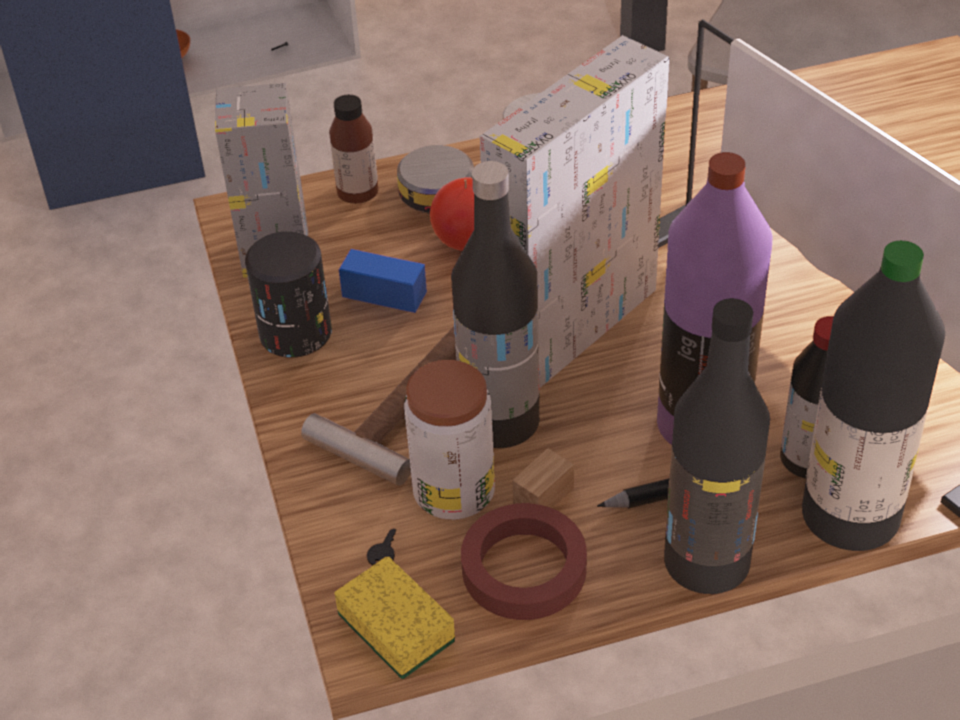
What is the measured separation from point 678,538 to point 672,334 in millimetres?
183

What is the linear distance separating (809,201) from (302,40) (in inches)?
90.57

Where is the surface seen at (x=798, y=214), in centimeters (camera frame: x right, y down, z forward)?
(30.7, -14.0, 153.9)

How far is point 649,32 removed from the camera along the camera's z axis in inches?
138.24

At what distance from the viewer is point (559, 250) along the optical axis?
4.789 feet

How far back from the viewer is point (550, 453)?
1454 millimetres

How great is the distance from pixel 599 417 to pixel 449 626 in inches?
11.56

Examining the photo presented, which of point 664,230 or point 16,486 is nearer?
point 664,230

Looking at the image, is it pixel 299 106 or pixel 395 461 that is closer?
pixel 395 461

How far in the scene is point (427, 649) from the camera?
52.29 inches

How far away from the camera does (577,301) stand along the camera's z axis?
1.532m

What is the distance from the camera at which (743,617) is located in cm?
248.7

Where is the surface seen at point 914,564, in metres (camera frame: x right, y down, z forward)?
(0.693, 0.326, 2.546)

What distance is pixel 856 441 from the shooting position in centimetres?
130.9

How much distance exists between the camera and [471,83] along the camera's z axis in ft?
11.492

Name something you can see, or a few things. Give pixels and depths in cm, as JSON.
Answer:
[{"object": "jar", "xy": [450, 439], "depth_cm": 136.3}, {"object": "bottle", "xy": [873, 405], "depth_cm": 127.5}]

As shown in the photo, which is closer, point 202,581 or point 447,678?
point 447,678

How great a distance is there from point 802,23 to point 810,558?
5.345ft
